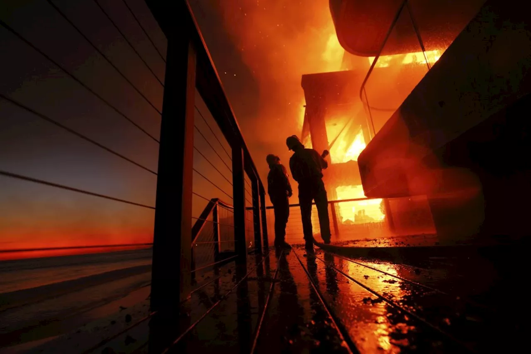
<question>Tell me the actual length of the person wearing helmet at column 310, row 188. [meters] Return JSON.</question>
<answer>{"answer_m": 1.82}</answer>
<question>Give me the depth of the person wearing helmet at column 310, row 188. [meters] Return JSON.</question>
<answer>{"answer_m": 4.21}</answer>
